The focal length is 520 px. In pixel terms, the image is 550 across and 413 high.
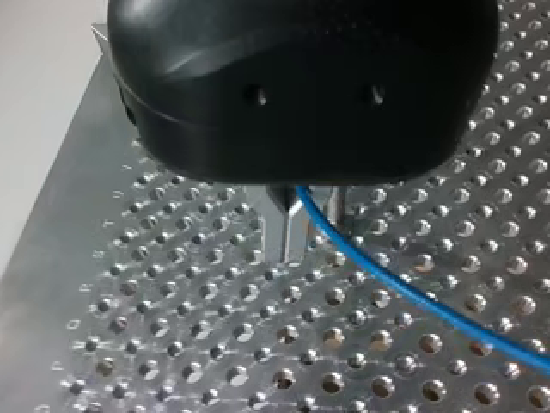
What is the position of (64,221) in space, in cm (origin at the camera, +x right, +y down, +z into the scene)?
(-11.7, 0.8, 28.5)

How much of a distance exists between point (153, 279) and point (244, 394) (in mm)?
75

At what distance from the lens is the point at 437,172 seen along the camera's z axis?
0.281 m

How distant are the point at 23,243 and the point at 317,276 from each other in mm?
160

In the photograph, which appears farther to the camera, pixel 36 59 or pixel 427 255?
pixel 36 59

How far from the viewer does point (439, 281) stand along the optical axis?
242mm

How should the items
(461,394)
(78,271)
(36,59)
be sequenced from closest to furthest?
(461,394) < (78,271) < (36,59)

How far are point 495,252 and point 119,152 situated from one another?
0.214 meters

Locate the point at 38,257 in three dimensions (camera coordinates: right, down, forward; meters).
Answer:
(-0.125, 0.027, 0.271)

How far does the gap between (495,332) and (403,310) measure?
3.8cm

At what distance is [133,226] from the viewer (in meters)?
0.278

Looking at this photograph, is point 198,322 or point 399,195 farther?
point 399,195

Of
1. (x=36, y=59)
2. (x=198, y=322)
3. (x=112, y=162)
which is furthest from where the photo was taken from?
(x=36, y=59)

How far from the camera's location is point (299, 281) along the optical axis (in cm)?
24.9

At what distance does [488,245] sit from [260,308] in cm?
11.2

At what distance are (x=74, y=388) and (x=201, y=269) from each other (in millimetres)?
79

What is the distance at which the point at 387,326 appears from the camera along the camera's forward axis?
0.231 meters

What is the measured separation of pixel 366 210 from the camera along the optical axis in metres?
0.271

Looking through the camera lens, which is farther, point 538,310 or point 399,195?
point 399,195

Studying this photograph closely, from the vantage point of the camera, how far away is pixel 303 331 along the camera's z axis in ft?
0.764

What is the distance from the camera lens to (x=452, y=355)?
0.221 metres

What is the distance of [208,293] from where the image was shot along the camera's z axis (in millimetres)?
248

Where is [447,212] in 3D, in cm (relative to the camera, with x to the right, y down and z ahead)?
(8.6, 0.3, 26.6)
